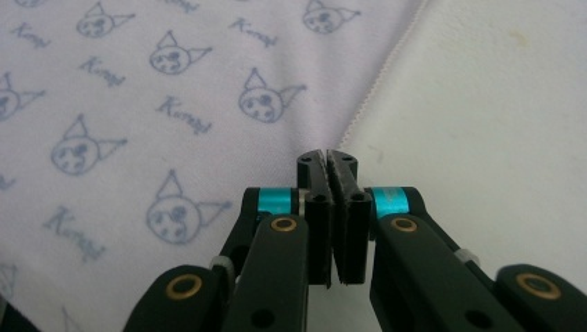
In this image, the depth of pixel (100, 228) is roughly 100 millimeters.
The camera sees pixel (107, 166) at a depth of 103 millimeters.
Straight-line distance, pixel (107, 166) to pixel (533, 130): 165 millimeters.
By my estimate, pixel (267, 292) is 50 millimeters from the camera.
Pixel (191, 216) and pixel (201, 309) sit about 50 millimeters from each other.
The distance separating pixel (267, 292) and pixel (100, 228) is roughly 78 millimeters.
Of pixel (201, 309) and pixel (191, 216), the camera is closer to pixel (201, 309).
